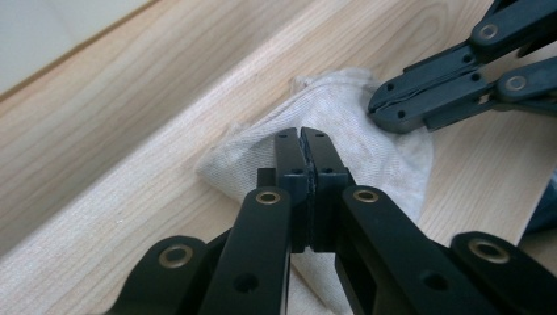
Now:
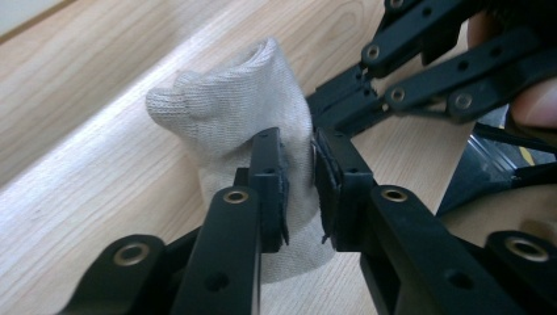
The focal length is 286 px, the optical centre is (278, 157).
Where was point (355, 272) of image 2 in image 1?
hidden
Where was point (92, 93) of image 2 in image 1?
[173, 95]
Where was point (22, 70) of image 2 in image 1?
[111, 69]
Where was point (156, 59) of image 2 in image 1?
[236, 62]
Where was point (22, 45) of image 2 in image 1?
[112, 44]
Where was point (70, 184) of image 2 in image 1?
[149, 188]
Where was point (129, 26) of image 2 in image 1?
[210, 26]
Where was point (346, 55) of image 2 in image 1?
hidden
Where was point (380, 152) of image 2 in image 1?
[459, 173]
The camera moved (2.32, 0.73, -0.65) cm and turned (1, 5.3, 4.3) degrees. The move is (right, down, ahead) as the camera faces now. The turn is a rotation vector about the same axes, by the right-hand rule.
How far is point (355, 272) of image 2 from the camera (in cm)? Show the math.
Same point in image 1: hidden, so can't triangulate
Depth by eye ~ 14.4 cm
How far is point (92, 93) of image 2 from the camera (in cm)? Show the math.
Same point in image 1: (173, 95)
Lens distortion: small
Without the rotation = (173, 95) rotated by (-1, -5.3, -4.3) degrees = (138, 107)
Disparity in x = 138 - 92 = 46 px
Pixels from centre = 138 - 278 = -140 px
Depth = (focal length * move right - pixels from centre * move ahead) / disparity = (286 * 2.32 - (-140) * (-0.65)) / 46 = (663.52 - 91) / 46 = 572.52 / 46 = 12.4 cm
